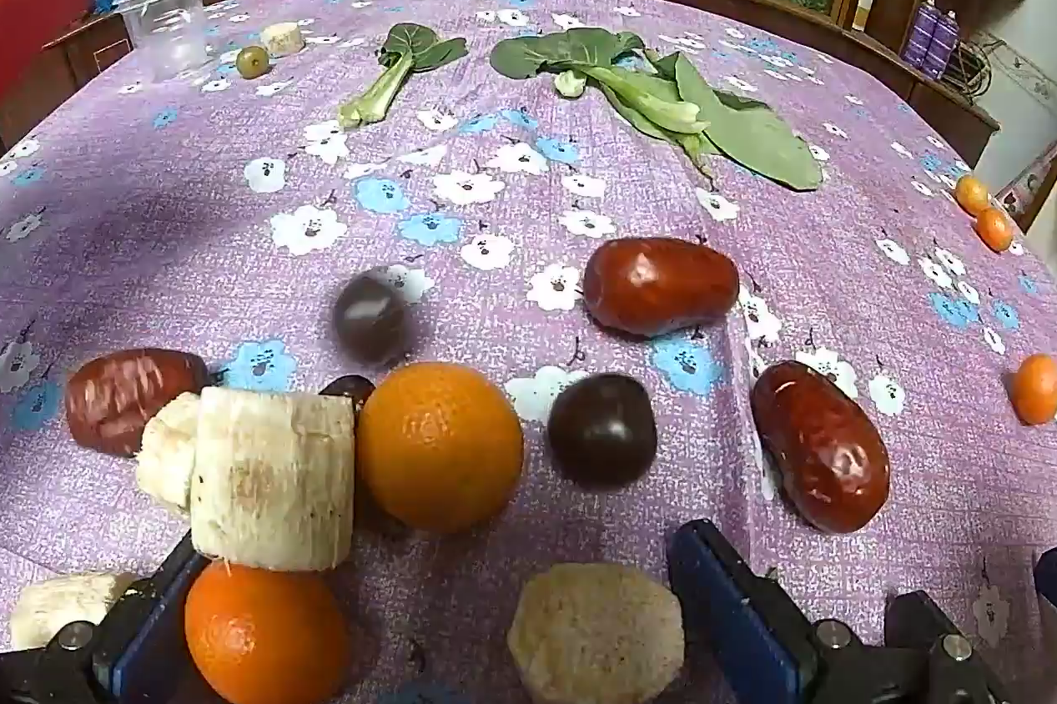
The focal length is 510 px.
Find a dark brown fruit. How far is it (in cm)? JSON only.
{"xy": [830, 454], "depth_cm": 9.9}
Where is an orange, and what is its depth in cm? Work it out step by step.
Position in the image: (436, 431)
Edge pixels: (439, 363), (439, 533)
Apparent span = 533 - 363 = 170 px
Real span: about 3.4 cm
Distance from the camera = focal length * real span / apparent span = 510 * 3.4 / 170 = 10.2 cm
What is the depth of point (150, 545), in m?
0.110
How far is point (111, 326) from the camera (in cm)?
15.3
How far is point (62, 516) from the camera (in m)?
0.111
